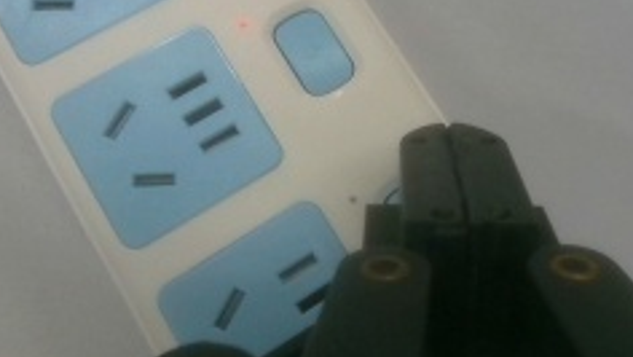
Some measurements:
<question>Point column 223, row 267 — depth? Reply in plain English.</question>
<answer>The distance from the camera to point column 223, row 267 comes out to 0.113 m.</answer>
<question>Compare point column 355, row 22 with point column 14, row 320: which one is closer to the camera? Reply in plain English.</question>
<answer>The nearer to the camera, of point column 355, row 22 and point column 14, row 320, is point column 355, row 22.</answer>
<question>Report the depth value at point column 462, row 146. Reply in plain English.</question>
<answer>Measured from the camera, point column 462, row 146 is 0.090 m away.</answer>
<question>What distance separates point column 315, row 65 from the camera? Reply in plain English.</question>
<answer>The z-distance from the camera to point column 315, row 65 is 0.117 m.</answer>
